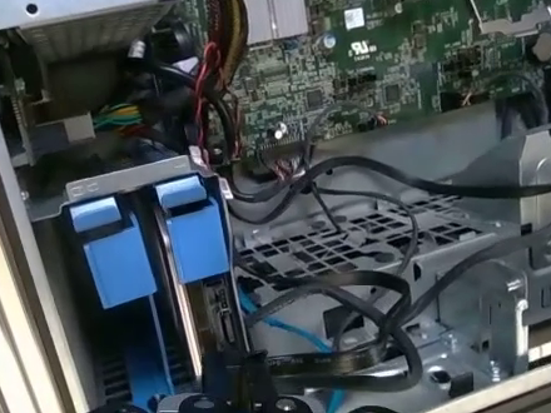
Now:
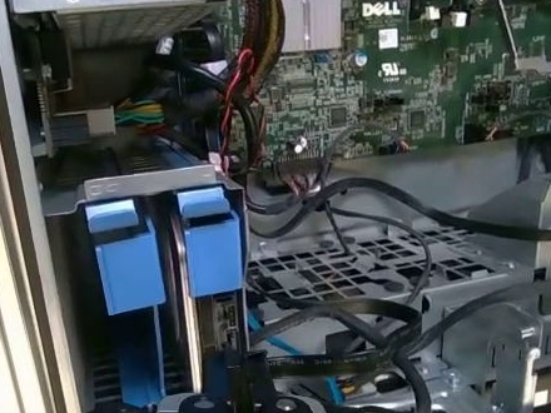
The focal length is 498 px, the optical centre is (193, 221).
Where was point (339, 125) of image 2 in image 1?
[317, 108]
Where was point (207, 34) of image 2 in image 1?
[175, 34]
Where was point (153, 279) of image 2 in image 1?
[142, 270]
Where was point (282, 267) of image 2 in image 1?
[276, 251]
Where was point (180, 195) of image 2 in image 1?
[159, 188]
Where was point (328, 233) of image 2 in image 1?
[319, 214]
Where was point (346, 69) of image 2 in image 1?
[316, 52]
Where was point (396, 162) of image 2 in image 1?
[377, 137]
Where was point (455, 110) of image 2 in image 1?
[428, 80]
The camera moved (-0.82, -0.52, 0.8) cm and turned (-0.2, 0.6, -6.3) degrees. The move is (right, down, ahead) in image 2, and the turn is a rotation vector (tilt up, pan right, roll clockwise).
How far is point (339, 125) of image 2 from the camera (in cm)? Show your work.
Match in image 1: (317, 108)
Lens distortion: small
Without the rotation = (317, 108) rotated by (0.2, -0.6, 6.3) degrees = (323, 120)
Shift in x = 323 - 339 = -16 px
Pixels from centre = 323 - 193 = 130 px
Depth = (focal length · move right - pixels from centre · move ahead) / shift = (498 · (-0.82) - 130 · 0.8) / (-16) = (-408.36 - 104) / (-16) = -512.36 / (-16) = 32.0 cm
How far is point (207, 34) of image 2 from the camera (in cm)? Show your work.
Match in image 1: (175, 34)
Lens distortion: small
Without the rotation = (175, 34) rotated by (0.2, -0.6, 6.3) degrees = (191, 31)
Shift in x = 191 - 207 = -16 px
Pixels from centre = 191 - 193 = -2 px
Depth = (focal length · move right - pixels from centre · move ahead) / shift = (498 · (-0.82) - (-2) · 0.8) / (-16) = (-408.36 - (-1.6)) / (-16) = -406.76 / (-16) = 25.4 cm
